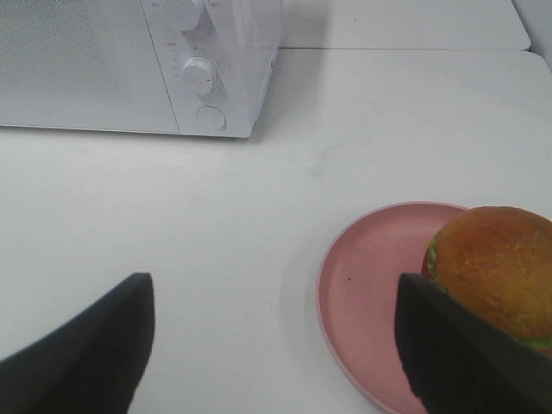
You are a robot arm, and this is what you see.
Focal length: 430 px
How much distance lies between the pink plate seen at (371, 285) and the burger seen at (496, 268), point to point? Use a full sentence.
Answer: The Euclidean distance from the pink plate seen at (371, 285) to the burger seen at (496, 268) measures 12.2 centimeters.
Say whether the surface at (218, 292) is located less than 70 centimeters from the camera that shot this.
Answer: yes
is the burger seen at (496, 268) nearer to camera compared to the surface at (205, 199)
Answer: yes
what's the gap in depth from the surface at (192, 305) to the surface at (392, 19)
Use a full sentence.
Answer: The surface at (392, 19) sits deeper in the scene than the surface at (192, 305), by 33.6 centimeters.
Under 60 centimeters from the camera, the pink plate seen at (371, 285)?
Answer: yes
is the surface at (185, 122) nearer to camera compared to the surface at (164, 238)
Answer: no
